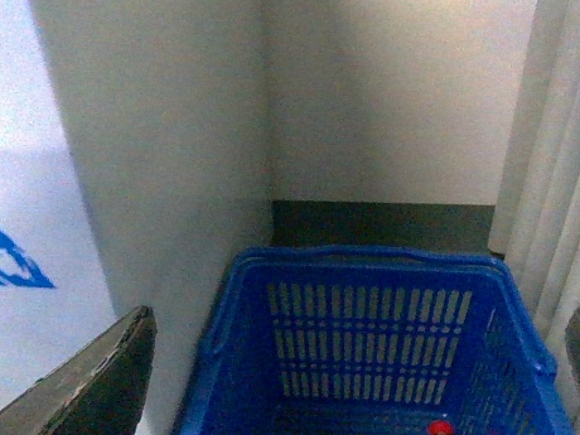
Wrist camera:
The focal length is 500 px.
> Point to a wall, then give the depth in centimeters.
391,44, 70.9 cm
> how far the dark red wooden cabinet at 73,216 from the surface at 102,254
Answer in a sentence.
I don't see a dark red wooden cabinet.
